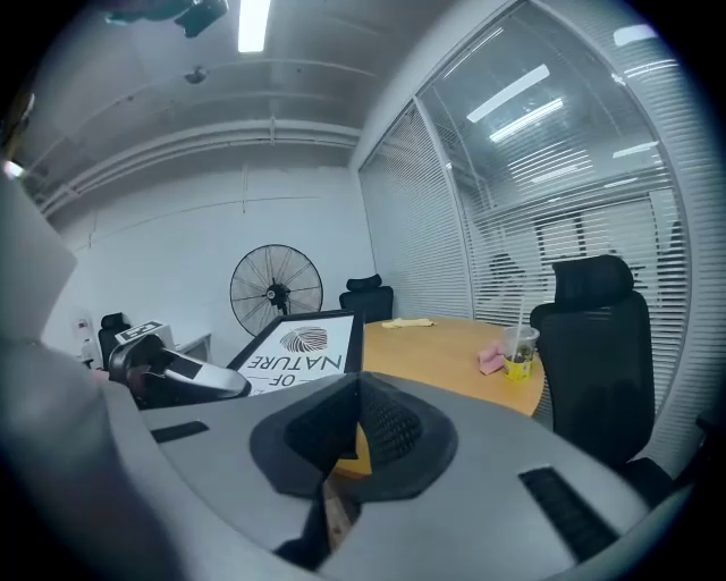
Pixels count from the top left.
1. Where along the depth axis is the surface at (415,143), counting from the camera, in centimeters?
About 104.2cm.
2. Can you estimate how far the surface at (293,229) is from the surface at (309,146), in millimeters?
About 1304mm.
